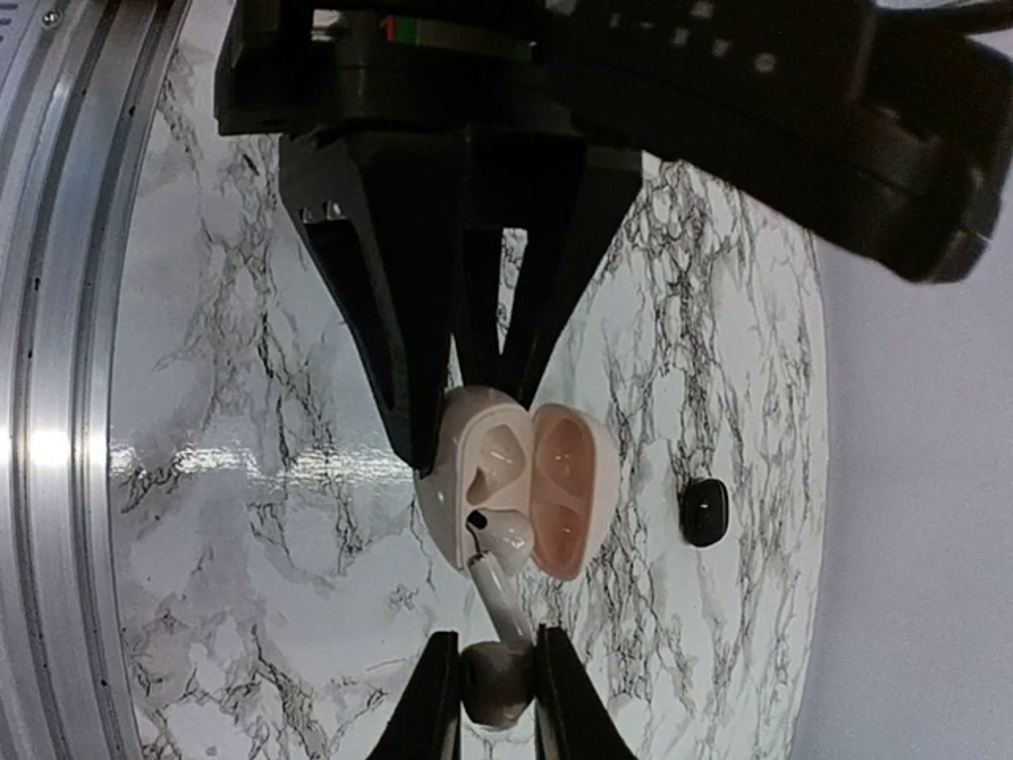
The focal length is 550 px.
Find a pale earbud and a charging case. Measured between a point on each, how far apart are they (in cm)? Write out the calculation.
Pale earbud: pixel (504, 534), depth ≈ 12.3 cm
Charging case: pixel (546, 466), depth ≈ 12.8 cm
Offset across the image ≈ 1.8 cm
Depth offset = 12.8 − 12.3 = 0.5 cm
Total distance = √(offset across the image² + depth offset²) = √(1.8² + 0.5²) = 1.9 cm
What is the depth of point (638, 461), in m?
0.38
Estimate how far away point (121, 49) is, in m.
0.20
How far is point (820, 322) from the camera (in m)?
0.59
